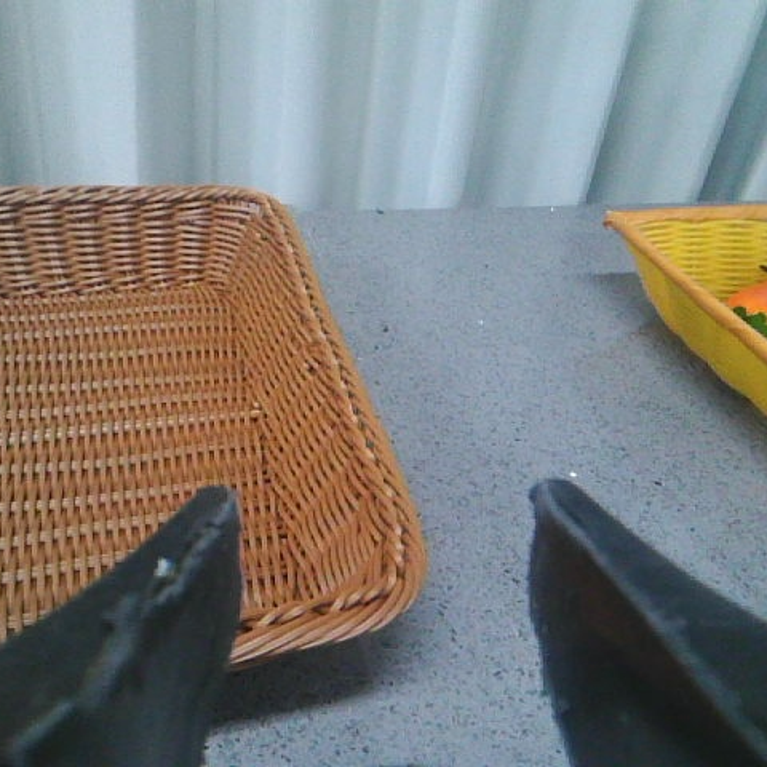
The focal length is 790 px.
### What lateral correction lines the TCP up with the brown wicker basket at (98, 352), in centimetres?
My estimate is 15.2 centimetres to the left.

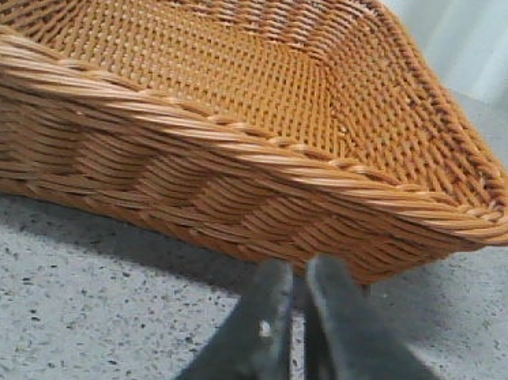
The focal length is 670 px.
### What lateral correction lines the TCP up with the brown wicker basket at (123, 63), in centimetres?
My estimate is 8.9 centimetres to the left.

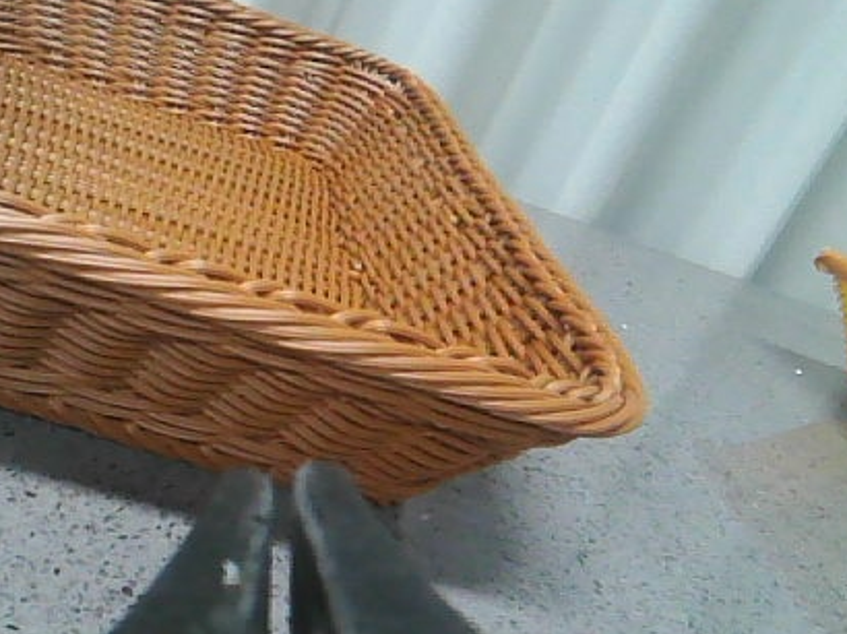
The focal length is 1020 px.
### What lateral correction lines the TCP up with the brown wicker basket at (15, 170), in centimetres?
My estimate is 8.9 centimetres to the left.

